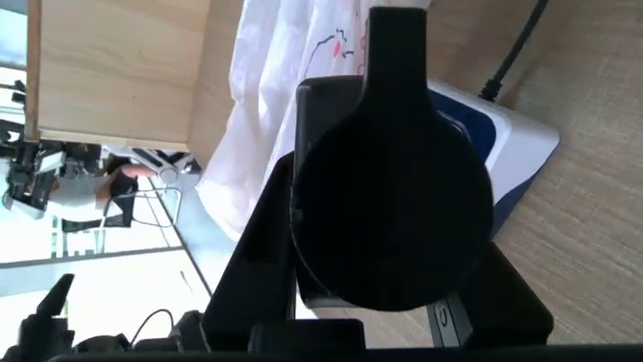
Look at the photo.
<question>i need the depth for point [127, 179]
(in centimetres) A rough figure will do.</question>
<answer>261 centimetres.</answer>
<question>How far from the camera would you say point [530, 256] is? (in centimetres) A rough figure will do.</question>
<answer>20 centimetres.</answer>
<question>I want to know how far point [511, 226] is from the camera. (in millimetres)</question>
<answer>206 millimetres.</answer>
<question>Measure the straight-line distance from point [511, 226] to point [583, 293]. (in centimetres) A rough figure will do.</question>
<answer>5 centimetres.</answer>
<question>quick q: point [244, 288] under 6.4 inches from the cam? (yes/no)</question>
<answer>Yes.</answer>
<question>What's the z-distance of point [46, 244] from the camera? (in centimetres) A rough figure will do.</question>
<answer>236 centimetres.</answer>
